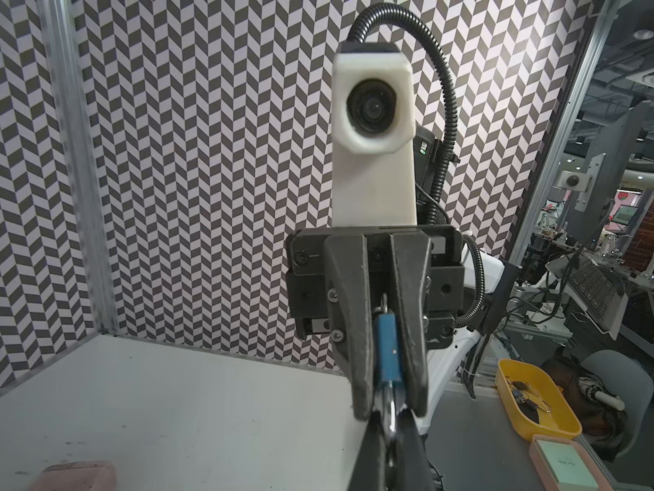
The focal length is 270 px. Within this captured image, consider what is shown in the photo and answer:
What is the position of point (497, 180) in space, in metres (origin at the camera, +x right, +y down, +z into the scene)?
(0.398, -0.143, 0.583)

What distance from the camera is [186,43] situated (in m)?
0.644

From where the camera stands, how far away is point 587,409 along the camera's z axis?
750 mm

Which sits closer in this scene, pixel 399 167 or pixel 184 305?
pixel 399 167

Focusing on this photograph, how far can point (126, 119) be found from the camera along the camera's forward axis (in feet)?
2.321

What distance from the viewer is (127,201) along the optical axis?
0.762 m

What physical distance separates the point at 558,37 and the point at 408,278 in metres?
0.708

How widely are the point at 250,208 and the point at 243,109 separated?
198mm

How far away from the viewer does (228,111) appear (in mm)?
666

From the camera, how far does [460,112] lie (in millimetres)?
567

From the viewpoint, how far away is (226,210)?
0.732 meters

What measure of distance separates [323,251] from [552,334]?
4.242 ft

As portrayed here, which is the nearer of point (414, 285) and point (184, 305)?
point (414, 285)

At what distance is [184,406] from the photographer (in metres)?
0.617

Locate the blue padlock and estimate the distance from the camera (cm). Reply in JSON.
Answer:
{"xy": [386, 357], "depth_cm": 8.8}

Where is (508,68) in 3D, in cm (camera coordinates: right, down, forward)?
(37.5, -34.3, 53.0)

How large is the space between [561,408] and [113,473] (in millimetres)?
940

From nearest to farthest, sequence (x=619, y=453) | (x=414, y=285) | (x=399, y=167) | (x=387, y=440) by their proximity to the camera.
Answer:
(x=387, y=440), (x=414, y=285), (x=399, y=167), (x=619, y=453)
